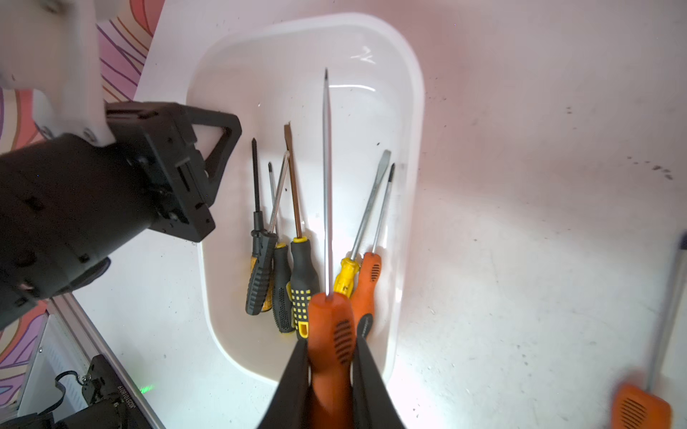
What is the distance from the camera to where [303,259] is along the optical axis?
0.221 metres

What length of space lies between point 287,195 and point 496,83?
0.209 meters

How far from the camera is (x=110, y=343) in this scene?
389mm

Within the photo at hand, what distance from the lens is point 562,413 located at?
168 millimetres

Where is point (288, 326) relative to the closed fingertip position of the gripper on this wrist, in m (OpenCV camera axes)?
(-0.045, 0.050, 0.134)

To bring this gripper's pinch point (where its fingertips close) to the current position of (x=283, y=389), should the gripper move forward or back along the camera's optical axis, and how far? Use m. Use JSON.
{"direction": "back", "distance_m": 0.033}

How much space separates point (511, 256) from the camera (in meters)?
0.188

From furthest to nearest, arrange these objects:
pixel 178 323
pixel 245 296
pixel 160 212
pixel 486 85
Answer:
1. pixel 178 323
2. pixel 245 296
3. pixel 486 85
4. pixel 160 212

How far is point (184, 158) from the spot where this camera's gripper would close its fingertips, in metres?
0.122

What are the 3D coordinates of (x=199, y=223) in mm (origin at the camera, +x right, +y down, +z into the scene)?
(-80, 5, 143)

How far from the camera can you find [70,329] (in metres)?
0.440

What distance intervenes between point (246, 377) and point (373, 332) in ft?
0.557

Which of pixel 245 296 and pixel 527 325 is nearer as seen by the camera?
pixel 527 325

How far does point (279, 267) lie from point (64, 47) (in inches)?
7.22

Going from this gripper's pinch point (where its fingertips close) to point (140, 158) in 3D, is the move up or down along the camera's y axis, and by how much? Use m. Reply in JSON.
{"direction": "up", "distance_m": 0.077}

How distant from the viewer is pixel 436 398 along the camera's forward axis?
20.0 centimetres

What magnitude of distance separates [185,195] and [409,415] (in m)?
0.237

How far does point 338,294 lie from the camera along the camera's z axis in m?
0.089

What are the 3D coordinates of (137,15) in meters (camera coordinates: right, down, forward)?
(-0.340, -0.320, 0.415)

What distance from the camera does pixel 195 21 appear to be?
0.373 meters

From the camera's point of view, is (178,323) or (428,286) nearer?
(428,286)

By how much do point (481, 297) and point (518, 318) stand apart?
0.027 m

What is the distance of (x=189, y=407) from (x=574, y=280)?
1.409 ft

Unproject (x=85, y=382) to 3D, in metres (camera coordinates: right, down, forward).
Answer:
(-0.400, 0.253, 0.385)

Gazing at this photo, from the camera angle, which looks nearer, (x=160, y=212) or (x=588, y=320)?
(x=160, y=212)

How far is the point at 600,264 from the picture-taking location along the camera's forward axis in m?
0.168

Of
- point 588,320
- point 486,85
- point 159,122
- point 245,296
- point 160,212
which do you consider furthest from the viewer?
point 245,296
